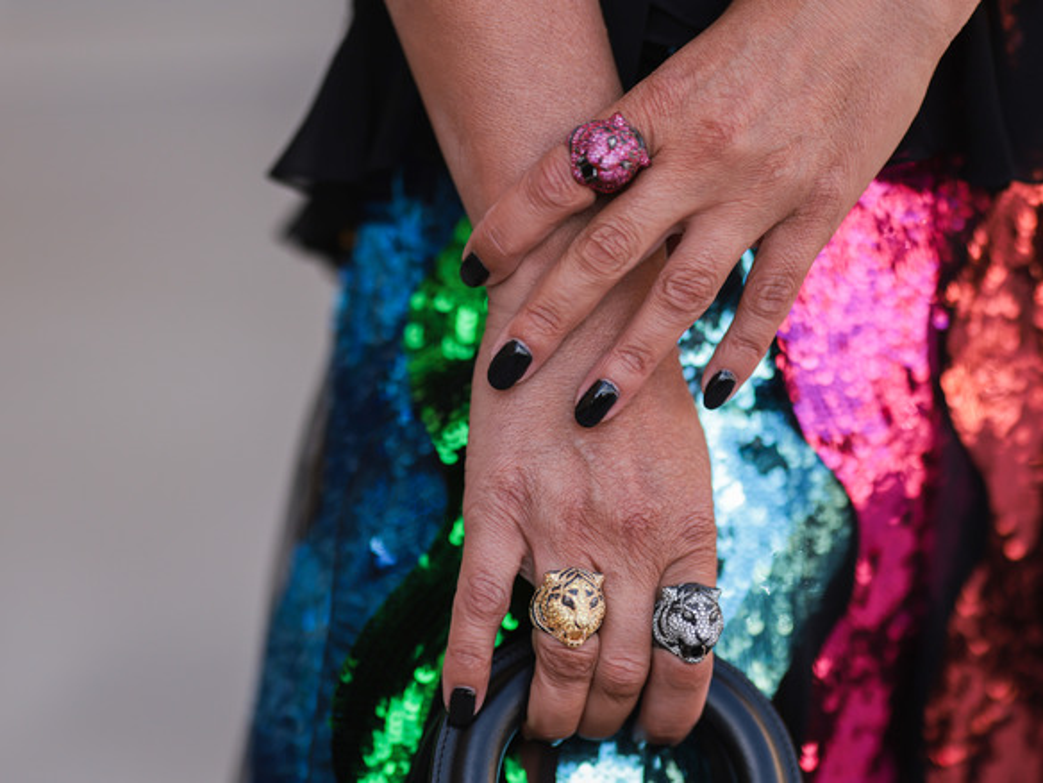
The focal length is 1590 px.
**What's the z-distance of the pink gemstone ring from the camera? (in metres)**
0.463

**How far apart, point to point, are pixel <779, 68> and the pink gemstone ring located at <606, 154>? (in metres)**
0.060

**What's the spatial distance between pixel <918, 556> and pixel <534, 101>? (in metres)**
0.211

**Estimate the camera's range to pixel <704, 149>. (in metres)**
0.469

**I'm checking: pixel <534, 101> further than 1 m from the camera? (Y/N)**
N

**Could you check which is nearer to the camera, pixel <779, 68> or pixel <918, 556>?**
pixel <779, 68>

